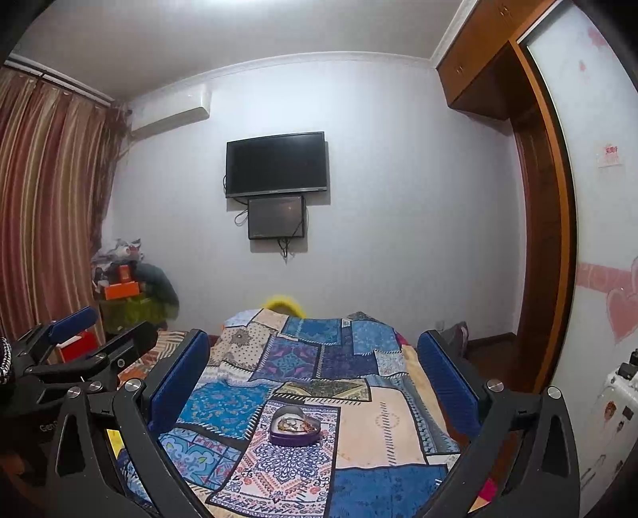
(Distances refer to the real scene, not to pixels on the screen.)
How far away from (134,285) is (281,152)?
1.418 m

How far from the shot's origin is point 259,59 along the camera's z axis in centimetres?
157.7

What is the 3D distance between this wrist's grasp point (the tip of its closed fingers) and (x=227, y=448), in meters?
0.414

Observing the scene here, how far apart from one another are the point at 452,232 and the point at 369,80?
138.3 centimetres

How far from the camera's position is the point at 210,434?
37.5 cm

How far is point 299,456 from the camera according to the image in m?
0.344

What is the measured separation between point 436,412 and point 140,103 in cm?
316.1

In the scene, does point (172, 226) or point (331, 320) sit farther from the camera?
point (172, 226)

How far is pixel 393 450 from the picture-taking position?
342 millimetres

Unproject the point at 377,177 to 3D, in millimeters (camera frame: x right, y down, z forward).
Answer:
(472, -616, 1640)

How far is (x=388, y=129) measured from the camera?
159.2cm

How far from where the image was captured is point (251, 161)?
5.300ft

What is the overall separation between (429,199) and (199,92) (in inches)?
80.08

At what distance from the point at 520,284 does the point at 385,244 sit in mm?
1351

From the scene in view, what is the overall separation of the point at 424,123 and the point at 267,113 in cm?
122.6

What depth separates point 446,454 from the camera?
1.007 ft

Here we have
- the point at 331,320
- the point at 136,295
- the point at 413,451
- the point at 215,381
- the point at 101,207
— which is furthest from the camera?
the point at 101,207

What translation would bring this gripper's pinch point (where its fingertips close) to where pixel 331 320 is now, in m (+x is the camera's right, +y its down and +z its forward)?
(0.099, 0.233, 1.007)

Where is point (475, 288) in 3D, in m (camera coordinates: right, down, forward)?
(1.327, 0.202, 1.662)

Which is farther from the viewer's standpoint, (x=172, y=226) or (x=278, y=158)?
(x=172, y=226)

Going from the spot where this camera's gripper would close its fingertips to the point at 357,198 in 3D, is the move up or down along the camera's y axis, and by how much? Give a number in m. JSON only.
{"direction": "up", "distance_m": 0.491}

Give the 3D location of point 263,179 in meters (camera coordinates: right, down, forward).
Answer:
(-0.327, -0.582, 1.621)

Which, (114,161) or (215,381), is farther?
(114,161)

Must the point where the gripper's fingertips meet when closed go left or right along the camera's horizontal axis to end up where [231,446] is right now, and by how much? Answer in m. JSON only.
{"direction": "left", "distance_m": 0.153}

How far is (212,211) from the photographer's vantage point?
1760mm

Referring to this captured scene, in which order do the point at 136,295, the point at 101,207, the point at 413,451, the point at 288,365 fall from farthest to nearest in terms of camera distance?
the point at 101,207 > the point at 136,295 > the point at 288,365 > the point at 413,451

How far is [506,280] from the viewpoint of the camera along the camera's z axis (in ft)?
5.332
